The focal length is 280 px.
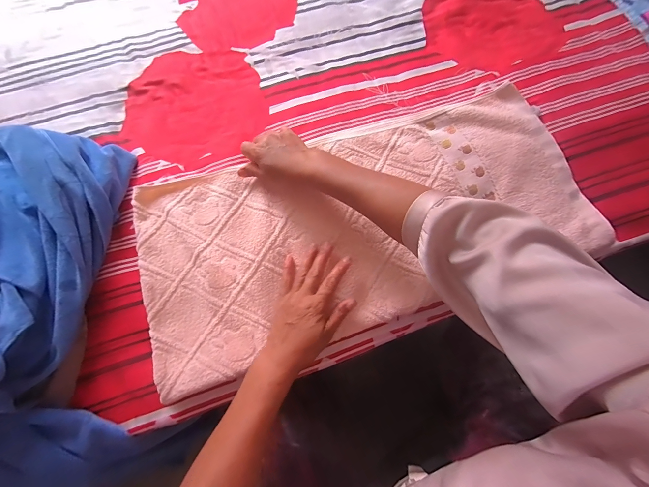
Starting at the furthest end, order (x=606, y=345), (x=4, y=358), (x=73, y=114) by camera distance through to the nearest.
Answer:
(x=73, y=114)
(x=4, y=358)
(x=606, y=345)

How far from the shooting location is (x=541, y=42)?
0.57 metres

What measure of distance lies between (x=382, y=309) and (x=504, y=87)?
1.458 feet

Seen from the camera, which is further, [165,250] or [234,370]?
[165,250]

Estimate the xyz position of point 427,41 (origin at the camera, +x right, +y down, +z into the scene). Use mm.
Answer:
(207, -404, 570)

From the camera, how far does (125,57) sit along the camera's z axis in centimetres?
56.5

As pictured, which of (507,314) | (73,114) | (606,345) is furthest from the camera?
(73,114)

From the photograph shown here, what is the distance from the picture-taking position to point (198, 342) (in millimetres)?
406

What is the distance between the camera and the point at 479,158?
476mm

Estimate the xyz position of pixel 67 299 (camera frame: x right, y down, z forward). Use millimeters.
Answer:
(-353, 77, 391)

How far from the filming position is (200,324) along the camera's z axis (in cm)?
41.2

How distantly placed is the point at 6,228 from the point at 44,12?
54.3 centimetres

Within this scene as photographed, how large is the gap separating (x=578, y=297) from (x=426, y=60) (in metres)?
0.53

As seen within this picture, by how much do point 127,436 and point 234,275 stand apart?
0.27m

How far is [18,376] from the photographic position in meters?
0.36

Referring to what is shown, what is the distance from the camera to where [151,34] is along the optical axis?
1.907ft

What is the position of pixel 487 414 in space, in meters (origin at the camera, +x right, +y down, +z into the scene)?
(0.242, 0.253, 0.422)

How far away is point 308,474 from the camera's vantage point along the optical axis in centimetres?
39.2

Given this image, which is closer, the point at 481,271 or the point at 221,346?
the point at 481,271

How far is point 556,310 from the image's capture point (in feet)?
0.70

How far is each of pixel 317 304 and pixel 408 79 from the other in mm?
459

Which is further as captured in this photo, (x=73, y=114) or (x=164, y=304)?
(x=73, y=114)

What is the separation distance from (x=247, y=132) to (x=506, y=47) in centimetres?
53.7
